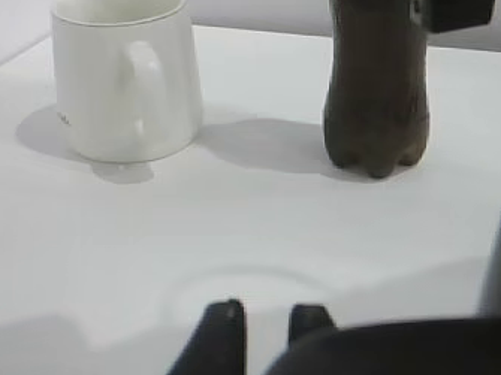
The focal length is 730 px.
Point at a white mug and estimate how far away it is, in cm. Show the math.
Pixel: (123, 41)
Edges: (56, 81), (196, 65)
Size in pixels = √((196 - 56)² + (81 - 65)²) = 141 px
Physical size ≈ 8.4 cm
Distance = focal length · physical size / size in pixels = 730 · 8.4 / 141 = 43.5 cm
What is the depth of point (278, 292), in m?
0.34
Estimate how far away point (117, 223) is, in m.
0.39
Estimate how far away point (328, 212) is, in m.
0.40
